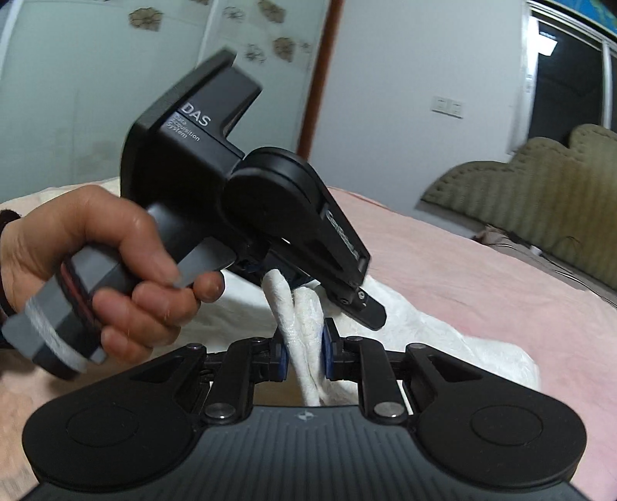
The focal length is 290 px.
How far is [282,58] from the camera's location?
124.8 centimetres

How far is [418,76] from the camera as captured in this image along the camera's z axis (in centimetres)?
126.6

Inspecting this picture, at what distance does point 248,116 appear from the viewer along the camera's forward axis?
126.0 centimetres

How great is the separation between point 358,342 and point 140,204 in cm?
13.9

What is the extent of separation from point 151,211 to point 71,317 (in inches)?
2.77

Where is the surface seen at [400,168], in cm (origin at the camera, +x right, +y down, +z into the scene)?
(51.3, -49.8, 147.0)

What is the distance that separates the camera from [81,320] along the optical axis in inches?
3.95

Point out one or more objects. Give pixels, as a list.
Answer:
- dark window (567, 77)

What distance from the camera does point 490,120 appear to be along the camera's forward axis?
113.5 cm

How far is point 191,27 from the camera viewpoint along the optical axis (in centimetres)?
74.9

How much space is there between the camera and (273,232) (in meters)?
0.148

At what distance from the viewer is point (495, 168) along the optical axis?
45.41 inches

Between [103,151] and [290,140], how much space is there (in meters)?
1.124

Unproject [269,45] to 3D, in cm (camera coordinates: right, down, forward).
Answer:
(-18.6, -106.1, 113.4)

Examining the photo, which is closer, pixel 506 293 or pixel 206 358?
pixel 206 358

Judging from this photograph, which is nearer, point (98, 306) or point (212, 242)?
point (98, 306)

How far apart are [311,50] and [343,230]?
1.750 meters

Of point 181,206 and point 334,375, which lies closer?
point 334,375
